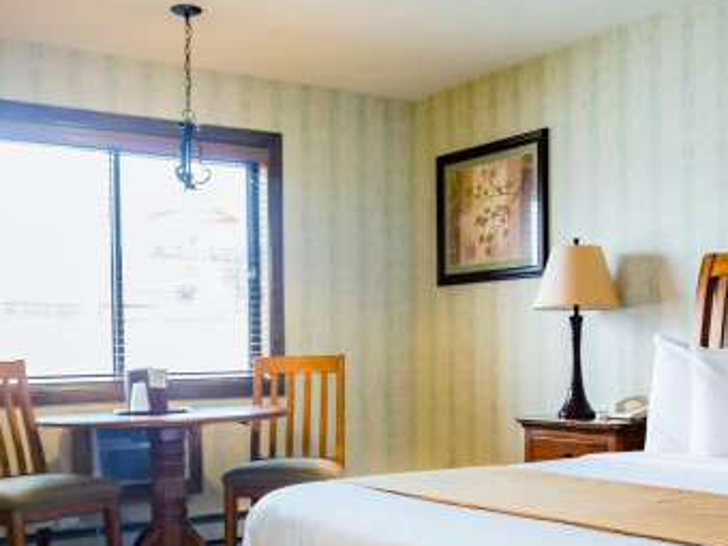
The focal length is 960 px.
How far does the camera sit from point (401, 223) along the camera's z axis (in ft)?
18.9

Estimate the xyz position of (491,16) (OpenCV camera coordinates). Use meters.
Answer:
(0.57, -1.11, 4.30)

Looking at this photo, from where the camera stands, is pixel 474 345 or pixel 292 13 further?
pixel 474 345

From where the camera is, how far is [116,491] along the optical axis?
3.98 meters

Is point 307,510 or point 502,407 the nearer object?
point 307,510

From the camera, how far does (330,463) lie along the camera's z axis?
438 centimetres

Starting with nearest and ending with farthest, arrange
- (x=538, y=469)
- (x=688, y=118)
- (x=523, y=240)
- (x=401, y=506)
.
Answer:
(x=401, y=506) → (x=538, y=469) → (x=688, y=118) → (x=523, y=240)

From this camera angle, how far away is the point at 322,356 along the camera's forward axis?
4850 mm

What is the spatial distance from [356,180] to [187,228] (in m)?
1.04

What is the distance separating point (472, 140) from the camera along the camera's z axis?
5.34 metres

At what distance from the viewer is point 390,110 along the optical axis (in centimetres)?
577

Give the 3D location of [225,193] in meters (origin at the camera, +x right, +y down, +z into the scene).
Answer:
(-0.71, -0.40, 5.28)

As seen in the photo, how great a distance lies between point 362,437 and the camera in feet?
18.1

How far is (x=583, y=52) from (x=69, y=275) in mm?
2681

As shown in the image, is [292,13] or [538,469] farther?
[292,13]

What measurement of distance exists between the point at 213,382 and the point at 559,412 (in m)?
1.84

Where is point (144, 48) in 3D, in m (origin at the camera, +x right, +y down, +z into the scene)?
(-1.02, -1.05, 4.88)

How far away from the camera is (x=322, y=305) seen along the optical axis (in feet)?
17.9

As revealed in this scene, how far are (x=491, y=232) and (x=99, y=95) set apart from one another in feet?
6.72

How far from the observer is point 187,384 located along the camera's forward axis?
5027 mm

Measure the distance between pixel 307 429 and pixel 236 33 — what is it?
1877 mm

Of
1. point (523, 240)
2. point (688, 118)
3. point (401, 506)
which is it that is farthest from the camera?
point (523, 240)

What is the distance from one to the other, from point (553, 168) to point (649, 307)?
956 mm
